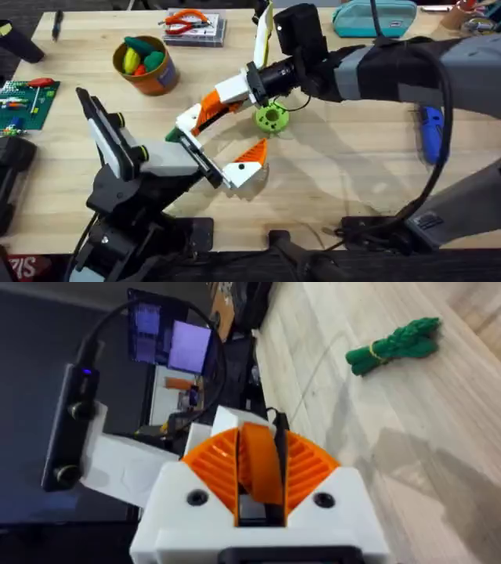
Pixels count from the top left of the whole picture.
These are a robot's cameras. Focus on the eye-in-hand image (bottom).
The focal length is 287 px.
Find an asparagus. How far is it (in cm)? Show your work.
Pixel: (391, 343)
Opposite edges: (351, 371), (438, 329)
Size in pixels = √((438 − 351)² + (371 − 329)²) = 97 px
True size ≈ 9.0 cm
Distance = focal length × true size ÷ size in pixels = 287 × 9.0 ÷ 97 = 26.6 cm
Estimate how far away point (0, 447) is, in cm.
176.1
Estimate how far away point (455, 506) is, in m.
0.215
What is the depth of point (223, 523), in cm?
10.0
